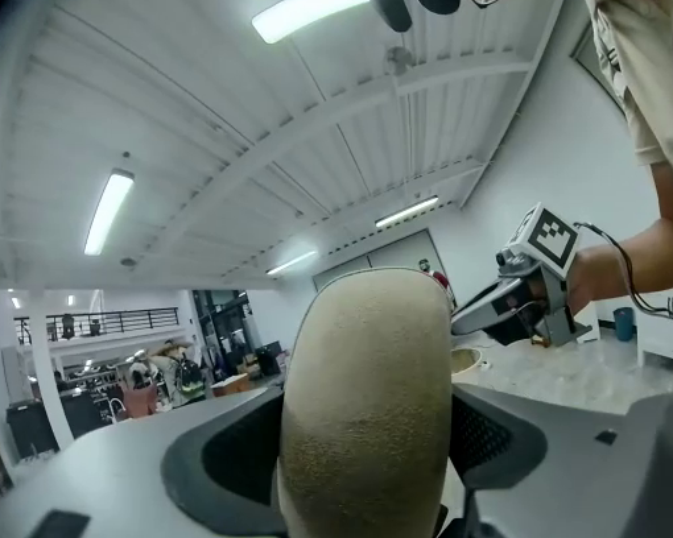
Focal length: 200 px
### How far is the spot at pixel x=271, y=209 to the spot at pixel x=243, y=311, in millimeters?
4735 millimeters.

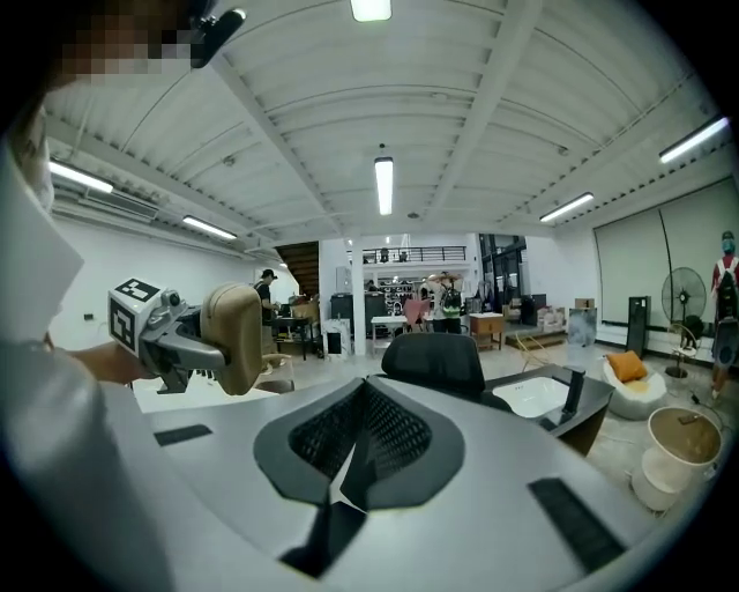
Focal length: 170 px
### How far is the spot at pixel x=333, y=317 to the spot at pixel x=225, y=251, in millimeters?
3378 millimeters.

